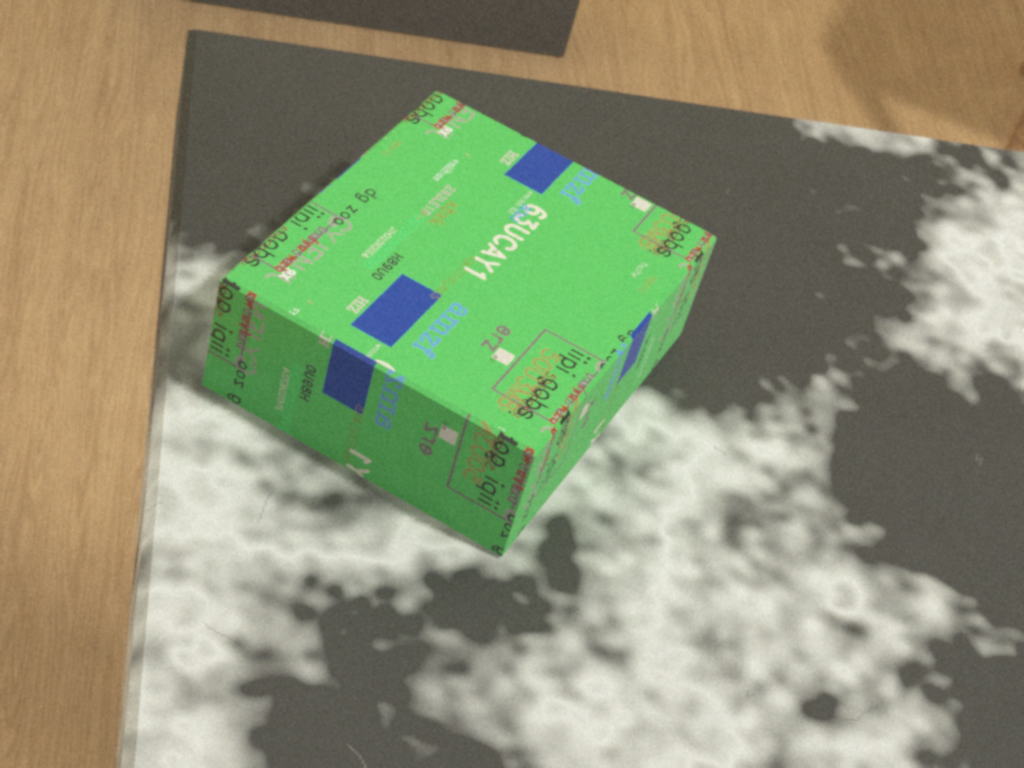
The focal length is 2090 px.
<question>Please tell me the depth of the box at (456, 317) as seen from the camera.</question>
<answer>39.7 centimetres.</answer>
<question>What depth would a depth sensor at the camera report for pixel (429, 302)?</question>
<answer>39.9 centimetres.</answer>
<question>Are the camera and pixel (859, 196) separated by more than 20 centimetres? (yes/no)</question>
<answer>Yes.</answer>
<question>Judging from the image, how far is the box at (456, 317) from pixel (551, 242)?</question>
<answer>3.3 centimetres.</answer>
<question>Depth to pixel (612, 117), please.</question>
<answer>50.6 centimetres.</answer>
